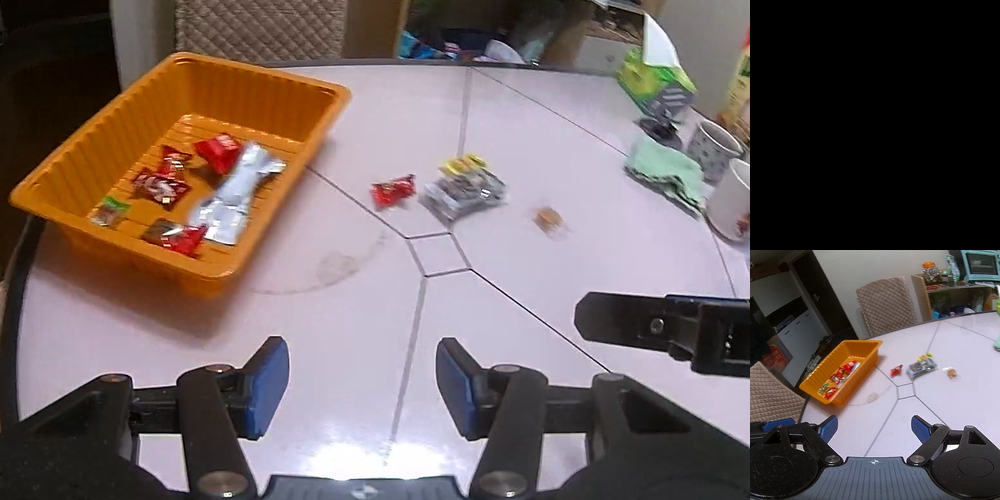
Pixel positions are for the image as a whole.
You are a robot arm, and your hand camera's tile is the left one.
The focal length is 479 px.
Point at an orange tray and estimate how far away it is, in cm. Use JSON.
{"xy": [75, 165], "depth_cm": 36.8}
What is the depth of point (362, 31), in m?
1.307
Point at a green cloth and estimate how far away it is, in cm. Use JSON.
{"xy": [668, 168], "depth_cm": 55.6}
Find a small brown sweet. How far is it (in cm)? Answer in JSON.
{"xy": [549, 218], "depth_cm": 46.5}
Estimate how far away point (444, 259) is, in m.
0.420
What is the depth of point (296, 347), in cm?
33.8
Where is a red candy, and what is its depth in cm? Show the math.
Position in the image: (393, 192)
Edges: (372, 198), (415, 187)
Size in pixels = √((415 - 372)² + (198 - 187)²) = 44 px
Physical size ≈ 4.3 cm
Distance = focal length · physical size / size in pixels = 479 · 4.3 / 44 = 46.8 cm
